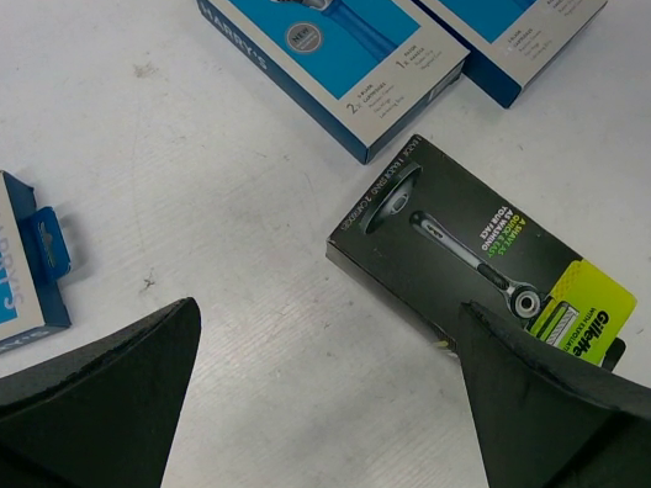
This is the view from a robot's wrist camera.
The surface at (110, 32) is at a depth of 15.7 in.
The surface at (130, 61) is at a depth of 15.5 in.
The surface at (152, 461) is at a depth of 4.5 in.
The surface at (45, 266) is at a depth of 13.2 in.
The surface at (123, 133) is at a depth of 15.0 in.
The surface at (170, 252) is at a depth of 14.2 in.
